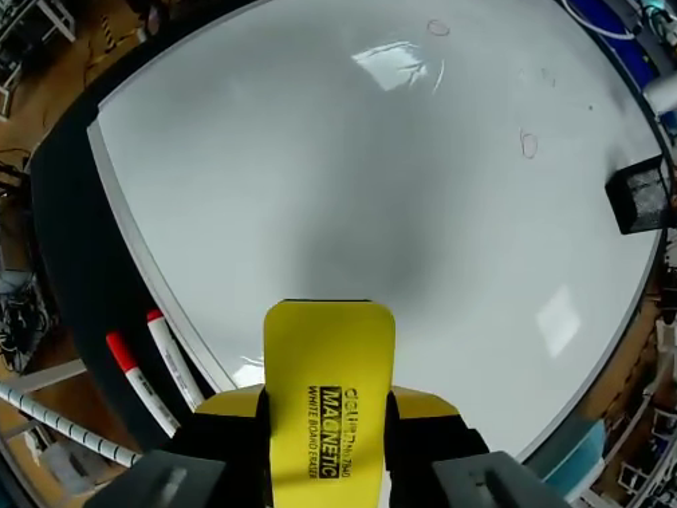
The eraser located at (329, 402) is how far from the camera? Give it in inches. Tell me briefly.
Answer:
Depth: 3.5 inches.
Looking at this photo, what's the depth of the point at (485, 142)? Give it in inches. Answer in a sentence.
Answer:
The depth is 8.6 inches.
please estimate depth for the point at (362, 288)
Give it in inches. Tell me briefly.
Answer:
Maybe 7.8 inches.
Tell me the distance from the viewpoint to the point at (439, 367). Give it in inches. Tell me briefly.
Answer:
Close to 7.7 inches.
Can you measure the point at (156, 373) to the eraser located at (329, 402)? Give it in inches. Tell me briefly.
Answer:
About 7.2 inches.
